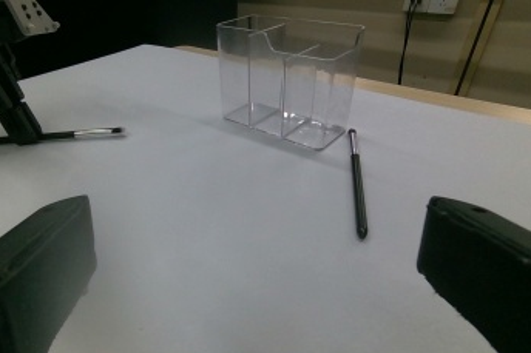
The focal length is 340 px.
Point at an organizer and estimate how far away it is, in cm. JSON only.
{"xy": [287, 57], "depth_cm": 28.6}
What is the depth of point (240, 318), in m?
0.182
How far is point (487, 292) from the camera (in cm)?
7.1
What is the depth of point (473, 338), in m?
0.165
